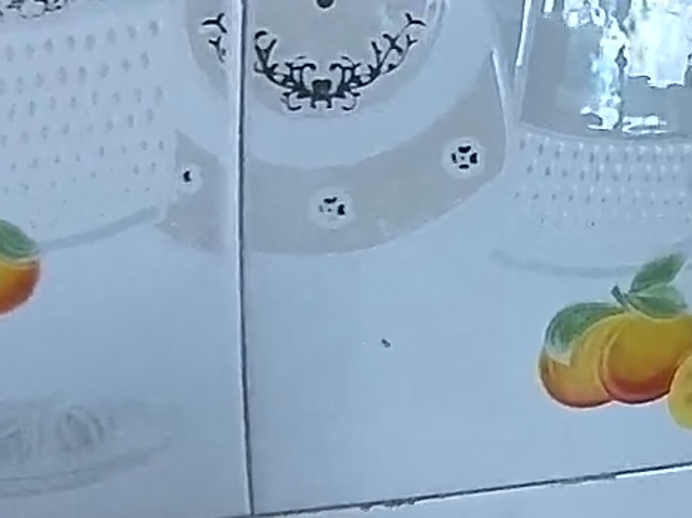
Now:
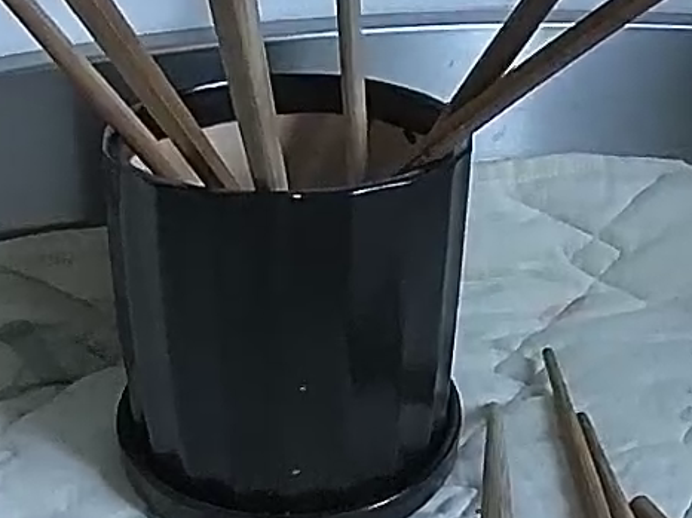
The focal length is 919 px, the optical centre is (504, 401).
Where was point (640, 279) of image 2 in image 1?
out of view
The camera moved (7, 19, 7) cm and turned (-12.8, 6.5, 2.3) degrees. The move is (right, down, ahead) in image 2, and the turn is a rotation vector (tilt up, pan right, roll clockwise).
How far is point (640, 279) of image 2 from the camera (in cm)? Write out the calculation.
Match in image 1: out of view, so can't triangulate
Estimated depth: about 40.2 cm
